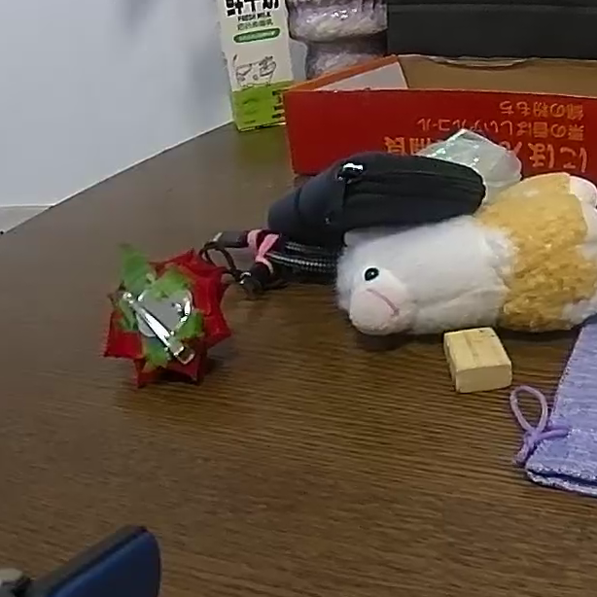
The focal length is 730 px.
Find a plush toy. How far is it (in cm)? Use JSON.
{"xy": [539, 261], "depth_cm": 28.9}
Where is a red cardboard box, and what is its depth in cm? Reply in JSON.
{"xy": [592, 120], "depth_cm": 45.9}
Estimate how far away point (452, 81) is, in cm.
70.7
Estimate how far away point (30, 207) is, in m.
1.178
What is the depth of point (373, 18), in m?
0.721
